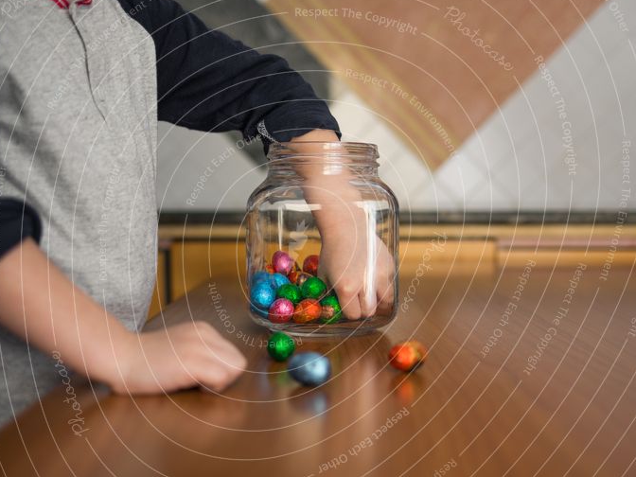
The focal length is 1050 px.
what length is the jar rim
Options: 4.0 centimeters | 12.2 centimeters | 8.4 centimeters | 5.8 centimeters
8.4 centimeters
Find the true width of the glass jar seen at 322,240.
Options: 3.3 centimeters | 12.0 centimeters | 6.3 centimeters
12.0 centimeters
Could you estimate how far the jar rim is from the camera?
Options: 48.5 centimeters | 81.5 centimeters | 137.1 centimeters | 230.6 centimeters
81.5 centimeters
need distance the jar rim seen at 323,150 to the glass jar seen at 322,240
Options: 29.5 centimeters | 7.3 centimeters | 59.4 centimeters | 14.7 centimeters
7.3 centimeters
